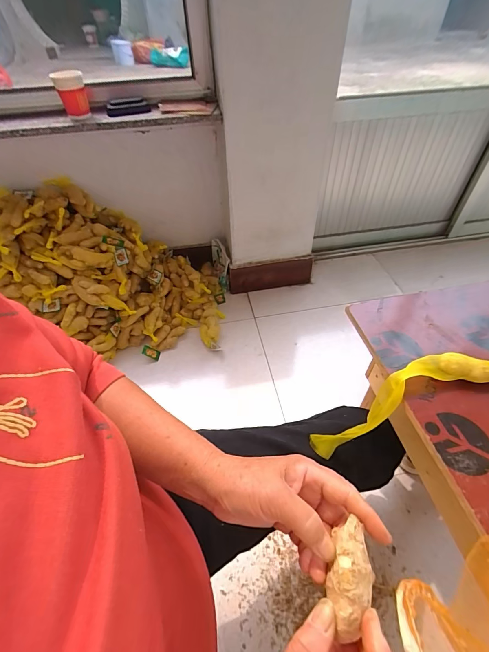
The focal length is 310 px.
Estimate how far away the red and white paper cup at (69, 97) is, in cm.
74.9
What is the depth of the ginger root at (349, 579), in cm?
22.0
